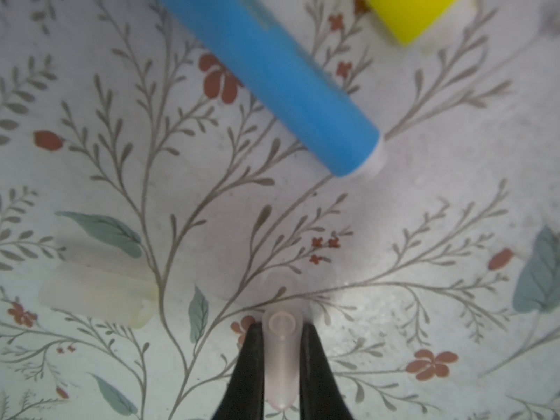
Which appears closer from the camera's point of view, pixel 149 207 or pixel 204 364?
pixel 149 207

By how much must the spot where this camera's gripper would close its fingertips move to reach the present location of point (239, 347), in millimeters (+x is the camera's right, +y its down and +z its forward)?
(-18, 8, 8)

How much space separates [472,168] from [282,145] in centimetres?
5.6

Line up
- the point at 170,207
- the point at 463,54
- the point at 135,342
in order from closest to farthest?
the point at 463,54 < the point at 170,207 < the point at 135,342

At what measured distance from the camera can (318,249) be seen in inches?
3.25

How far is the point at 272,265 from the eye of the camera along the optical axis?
87 millimetres

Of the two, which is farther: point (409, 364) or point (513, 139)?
point (409, 364)

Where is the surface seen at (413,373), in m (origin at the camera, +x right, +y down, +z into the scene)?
(0.057, 0.065, 0.100)

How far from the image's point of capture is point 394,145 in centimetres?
6.8

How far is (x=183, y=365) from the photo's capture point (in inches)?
4.42

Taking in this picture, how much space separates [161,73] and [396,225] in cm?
8.4

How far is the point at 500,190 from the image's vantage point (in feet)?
0.23

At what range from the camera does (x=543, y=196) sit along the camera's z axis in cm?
6.9

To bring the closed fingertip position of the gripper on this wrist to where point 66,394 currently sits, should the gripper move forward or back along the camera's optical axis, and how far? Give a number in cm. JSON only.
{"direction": "forward", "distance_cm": 3.5}

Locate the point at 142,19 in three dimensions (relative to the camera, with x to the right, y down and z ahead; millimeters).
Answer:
(-37, -48, 62)

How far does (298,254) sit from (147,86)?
0.224ft

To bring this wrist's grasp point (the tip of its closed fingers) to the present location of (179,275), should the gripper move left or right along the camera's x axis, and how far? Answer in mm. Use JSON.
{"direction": "left", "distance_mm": 40}

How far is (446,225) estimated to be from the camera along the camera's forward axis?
75mm

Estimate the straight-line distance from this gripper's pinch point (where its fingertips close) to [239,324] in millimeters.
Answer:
18

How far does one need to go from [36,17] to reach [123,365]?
0.13m

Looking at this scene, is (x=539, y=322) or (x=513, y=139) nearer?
(x=513, y=139)

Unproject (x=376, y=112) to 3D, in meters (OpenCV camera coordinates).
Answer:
(0.027, -0.026, 0.065)

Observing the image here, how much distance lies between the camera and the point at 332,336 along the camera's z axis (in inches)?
3.81

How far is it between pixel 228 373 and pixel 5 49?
5.32 inches

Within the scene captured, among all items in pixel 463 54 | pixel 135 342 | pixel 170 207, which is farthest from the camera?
pixel 135 342

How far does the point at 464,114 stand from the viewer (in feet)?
0.21

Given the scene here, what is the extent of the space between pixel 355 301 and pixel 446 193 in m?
0.05
